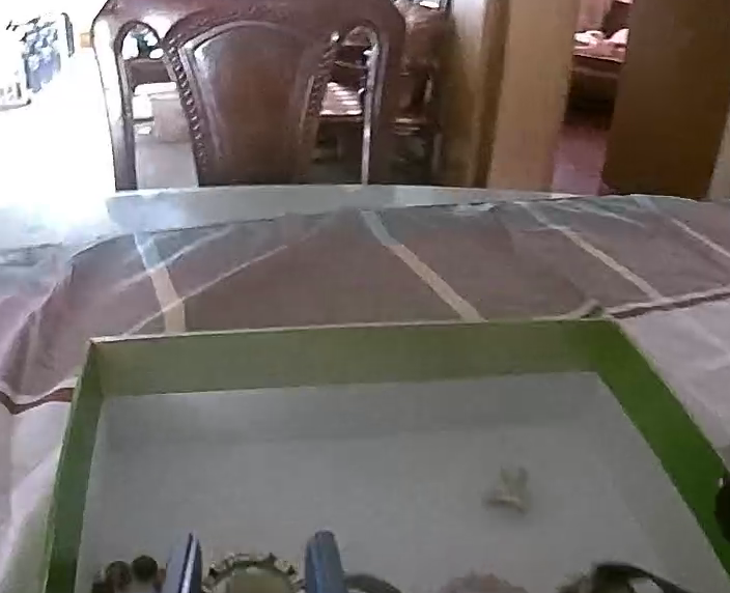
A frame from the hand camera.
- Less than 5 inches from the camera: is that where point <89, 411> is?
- No.
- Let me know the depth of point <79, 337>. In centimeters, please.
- 38.5 centimeters.
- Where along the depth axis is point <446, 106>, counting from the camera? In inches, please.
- 96.6 inches.
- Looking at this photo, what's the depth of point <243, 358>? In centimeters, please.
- 29.3 centimeters.
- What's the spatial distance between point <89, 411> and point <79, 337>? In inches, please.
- 5.8 inches.
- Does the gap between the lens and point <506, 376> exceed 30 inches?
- No.
